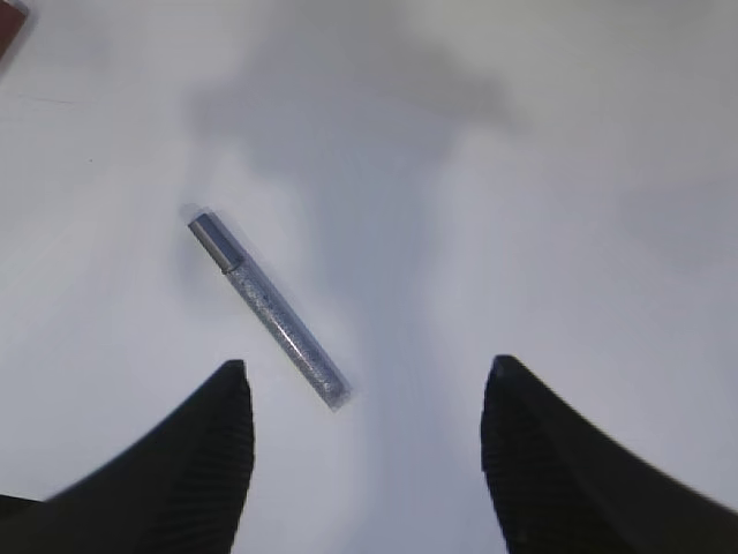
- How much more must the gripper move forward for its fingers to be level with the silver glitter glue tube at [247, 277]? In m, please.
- 0.171m forward.
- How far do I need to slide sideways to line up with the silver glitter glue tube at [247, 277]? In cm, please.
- Estimate: 6.0cm left.
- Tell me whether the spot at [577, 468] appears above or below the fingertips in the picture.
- The spot at [577, 468] appears below the fingertips in the picture.
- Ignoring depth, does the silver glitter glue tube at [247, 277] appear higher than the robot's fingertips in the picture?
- Yes.
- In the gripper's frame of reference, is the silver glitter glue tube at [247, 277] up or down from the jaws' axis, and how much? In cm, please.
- Move 6.2cm down.
